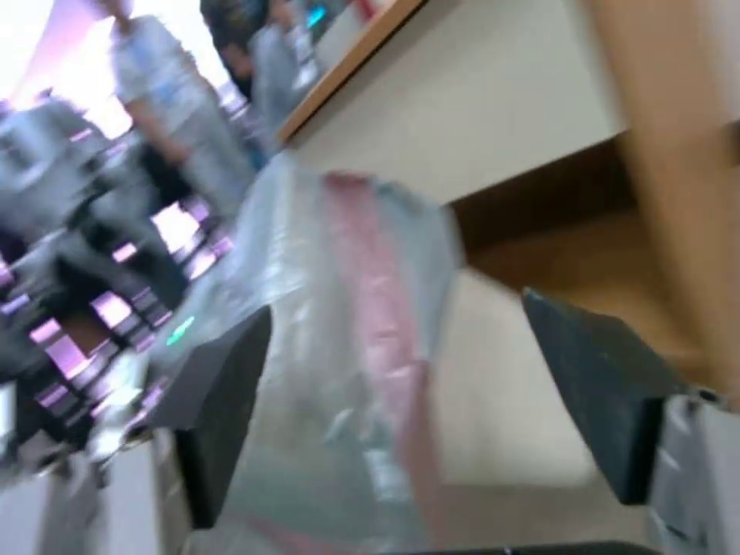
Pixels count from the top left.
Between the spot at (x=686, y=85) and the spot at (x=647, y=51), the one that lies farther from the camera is the spot at (x=686, y=85).
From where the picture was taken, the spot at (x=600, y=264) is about 21in away.
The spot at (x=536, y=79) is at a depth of 13in.
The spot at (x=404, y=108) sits 16in from the camera.
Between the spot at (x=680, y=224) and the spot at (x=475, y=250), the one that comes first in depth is the spot at (x=680, y=224).
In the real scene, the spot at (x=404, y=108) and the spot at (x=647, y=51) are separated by 10in, point to point.
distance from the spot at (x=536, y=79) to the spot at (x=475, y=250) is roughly 17in
